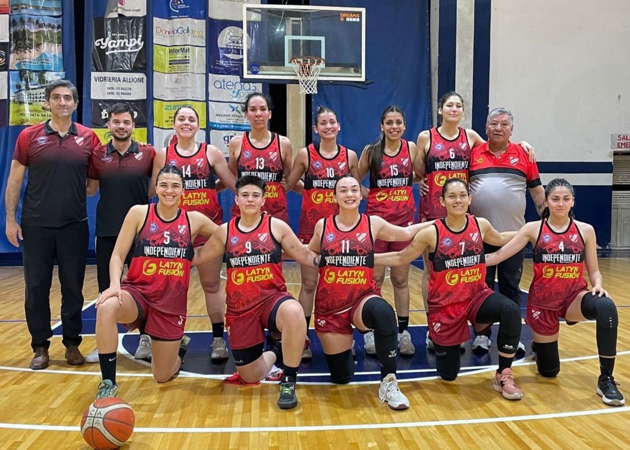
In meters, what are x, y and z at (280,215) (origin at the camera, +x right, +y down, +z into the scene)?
(-0.28, -0.07, 4.27)

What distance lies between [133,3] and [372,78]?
4389 mm

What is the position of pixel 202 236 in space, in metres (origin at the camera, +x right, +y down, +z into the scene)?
(-0.84, 0.09, 3.96)

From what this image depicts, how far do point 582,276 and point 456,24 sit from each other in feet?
24.8

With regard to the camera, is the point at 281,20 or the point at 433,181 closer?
the point at 433,181

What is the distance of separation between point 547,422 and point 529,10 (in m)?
9.44

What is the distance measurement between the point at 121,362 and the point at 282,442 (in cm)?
189

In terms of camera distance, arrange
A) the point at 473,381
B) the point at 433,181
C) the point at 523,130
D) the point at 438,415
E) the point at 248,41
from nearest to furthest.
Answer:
the point at 438,415
the point at 473,381
the point at 433,181
the point at 248,41
the point at 523,130

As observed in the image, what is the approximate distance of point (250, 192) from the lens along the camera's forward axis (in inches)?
132

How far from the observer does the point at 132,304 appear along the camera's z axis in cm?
325

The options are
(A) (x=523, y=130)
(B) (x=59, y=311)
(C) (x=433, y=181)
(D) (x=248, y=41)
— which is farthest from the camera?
(A) (x=523, y=130)

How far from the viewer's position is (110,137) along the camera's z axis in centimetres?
905

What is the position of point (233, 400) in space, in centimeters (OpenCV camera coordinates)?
(-50, 106, 321)

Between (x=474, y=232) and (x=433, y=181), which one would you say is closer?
(x=474, y=232)

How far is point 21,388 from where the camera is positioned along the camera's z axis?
11.2 feet

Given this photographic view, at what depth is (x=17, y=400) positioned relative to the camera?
10.5 ft

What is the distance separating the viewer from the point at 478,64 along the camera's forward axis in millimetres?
10117

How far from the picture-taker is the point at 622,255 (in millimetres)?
10086

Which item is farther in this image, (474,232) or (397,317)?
(397,317)

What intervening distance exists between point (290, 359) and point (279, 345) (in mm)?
898

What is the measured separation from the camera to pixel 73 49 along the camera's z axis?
9055 mm

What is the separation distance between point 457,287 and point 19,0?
9.10m

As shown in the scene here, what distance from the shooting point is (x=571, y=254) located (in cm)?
349
